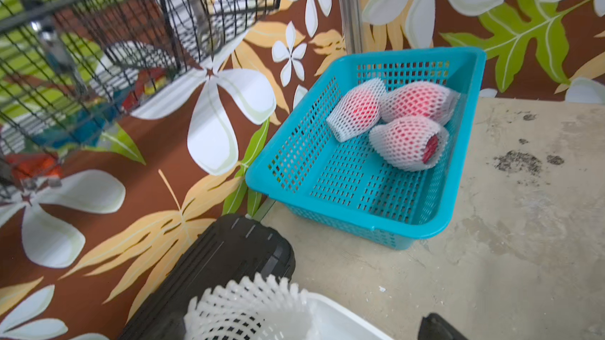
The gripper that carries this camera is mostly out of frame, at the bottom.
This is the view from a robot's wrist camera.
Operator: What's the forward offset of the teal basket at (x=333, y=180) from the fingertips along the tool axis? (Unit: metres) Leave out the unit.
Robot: 0.334
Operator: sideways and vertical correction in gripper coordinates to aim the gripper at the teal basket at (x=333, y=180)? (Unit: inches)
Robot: right 2.1, down 3.6
